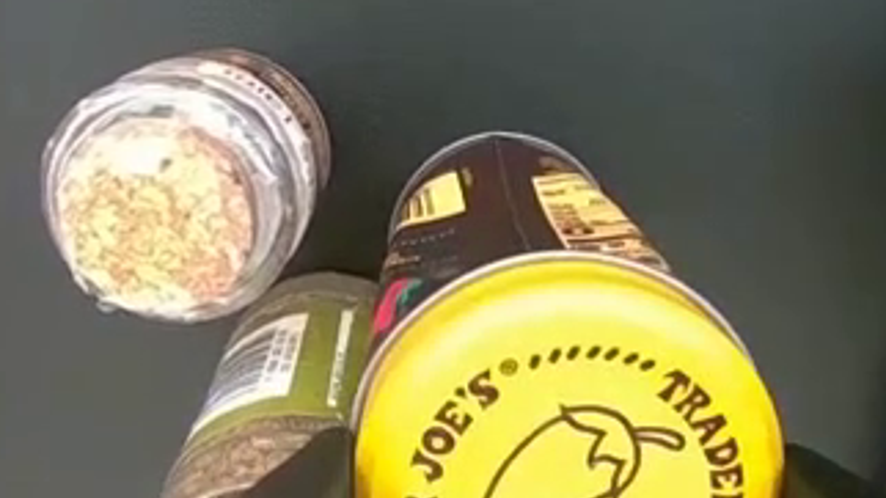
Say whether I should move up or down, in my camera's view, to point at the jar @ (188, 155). up
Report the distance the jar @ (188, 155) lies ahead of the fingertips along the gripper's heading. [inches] 1.5 inches
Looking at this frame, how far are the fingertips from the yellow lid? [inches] 0.5 inches
